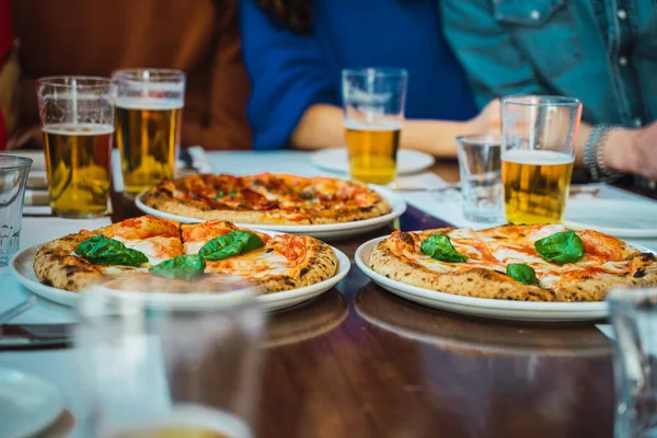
Give an estimate of the overall length of the glass of water at pixel (481, 177). (Unit: m) Return JSON.
Answer:
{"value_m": 0.10}
Which one's longer overall, the pizza at pixel (183, 257) or the beer glass at pixel (77, 142)? Return JSON.
Answer:
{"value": "pizza"}
how long the silver bracelet at pixel (599, 153) in real life
(Unit: m) Return JSON.
Answer:
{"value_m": 0.08}
will need to grip the beer glass at pixel (77, 142), how wide is it
(Unit: m) Return JSON.
Answer:
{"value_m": 0.07}
The glass of water at pixel (481, 177) — depth? (Unit: m) Return JSON.
Answer:
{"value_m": 1.53}
